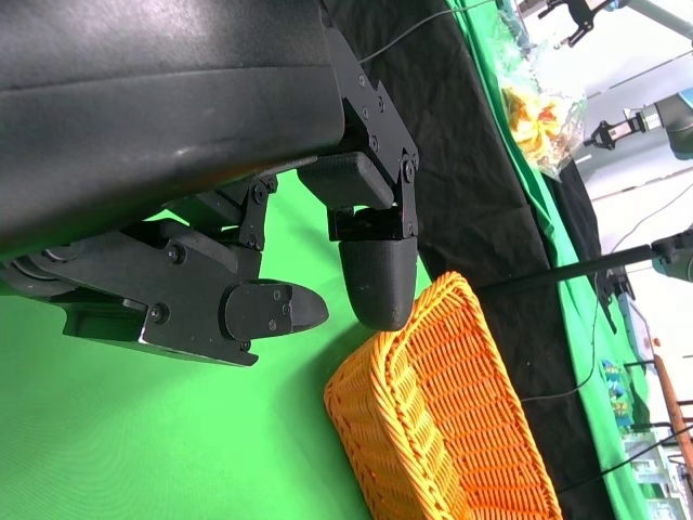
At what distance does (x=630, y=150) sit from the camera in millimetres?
1293

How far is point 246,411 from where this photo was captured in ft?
0.907

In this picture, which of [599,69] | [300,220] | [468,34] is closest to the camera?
[300,220]

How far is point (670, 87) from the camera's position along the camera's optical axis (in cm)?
127.2

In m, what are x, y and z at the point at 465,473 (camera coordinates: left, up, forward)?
(-0.113, -0.217, 0.430)

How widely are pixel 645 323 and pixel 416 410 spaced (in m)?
1.501

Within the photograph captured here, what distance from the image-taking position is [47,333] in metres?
0.201

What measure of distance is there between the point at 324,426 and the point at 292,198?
0.188 m

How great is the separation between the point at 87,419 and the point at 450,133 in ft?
2.269

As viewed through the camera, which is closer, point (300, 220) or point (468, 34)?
point (300, 220)

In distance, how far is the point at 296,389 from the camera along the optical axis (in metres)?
0.316

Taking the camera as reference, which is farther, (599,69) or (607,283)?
(599,69)

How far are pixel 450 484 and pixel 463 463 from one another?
0.088 ft

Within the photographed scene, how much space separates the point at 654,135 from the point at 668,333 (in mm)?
825

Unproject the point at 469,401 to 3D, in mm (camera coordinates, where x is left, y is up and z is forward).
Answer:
(-114, -139, 419)

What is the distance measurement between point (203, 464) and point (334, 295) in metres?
0.179

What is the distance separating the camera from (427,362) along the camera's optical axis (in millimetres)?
427

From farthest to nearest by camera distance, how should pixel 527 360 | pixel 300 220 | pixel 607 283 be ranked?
1. pixel 607 283
2. pixel 527 360
3. pixel 300 220

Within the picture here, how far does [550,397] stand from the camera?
0.793m

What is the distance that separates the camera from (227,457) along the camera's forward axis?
0.255 metres

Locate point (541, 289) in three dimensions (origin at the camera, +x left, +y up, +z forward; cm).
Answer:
(-33.4, -5.2, 75.4)

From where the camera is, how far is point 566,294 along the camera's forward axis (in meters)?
0.765

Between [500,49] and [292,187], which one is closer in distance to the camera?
[292,187]
